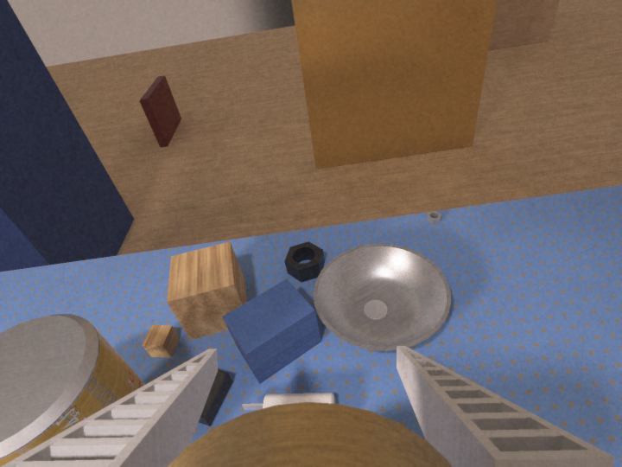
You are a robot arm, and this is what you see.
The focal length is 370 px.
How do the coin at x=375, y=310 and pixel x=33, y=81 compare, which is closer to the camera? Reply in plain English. The coin at x=375, y=310, by the look of it.
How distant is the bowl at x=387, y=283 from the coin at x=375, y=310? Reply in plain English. Close to 3.1 cm.
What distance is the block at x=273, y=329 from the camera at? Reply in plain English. Estimated at 25.3 cm.
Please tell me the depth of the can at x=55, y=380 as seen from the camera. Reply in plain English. Approximately 16.6 cm.
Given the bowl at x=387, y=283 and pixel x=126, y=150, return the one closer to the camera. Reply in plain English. That would be the bowl at x=387, y=283.
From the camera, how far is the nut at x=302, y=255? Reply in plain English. The depth is 35.2 cm.
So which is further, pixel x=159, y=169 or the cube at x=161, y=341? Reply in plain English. Pixel x=159, y=169.
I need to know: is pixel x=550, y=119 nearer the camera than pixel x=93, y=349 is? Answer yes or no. no
